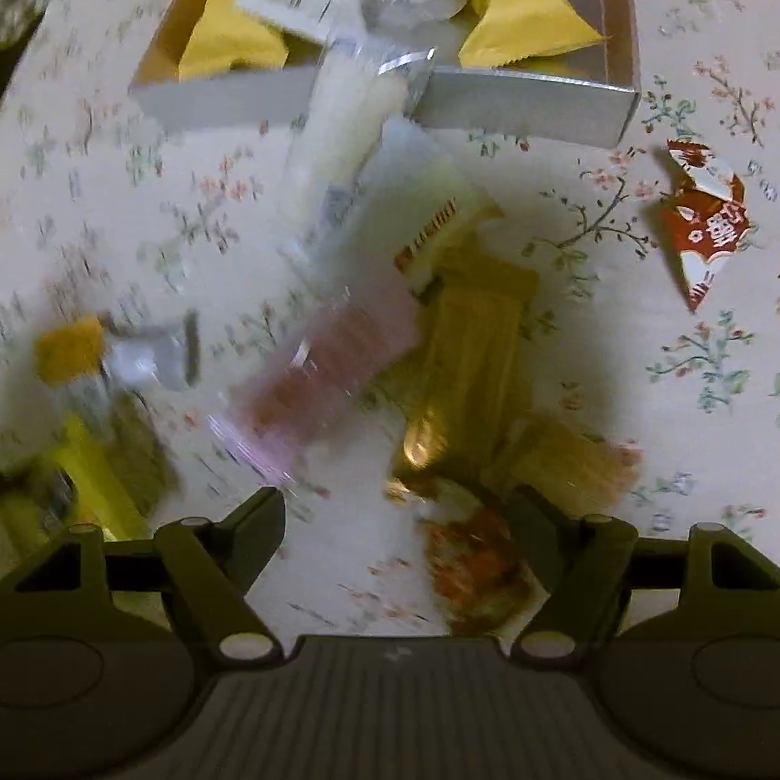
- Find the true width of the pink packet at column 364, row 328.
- Approximately 33 millimeters
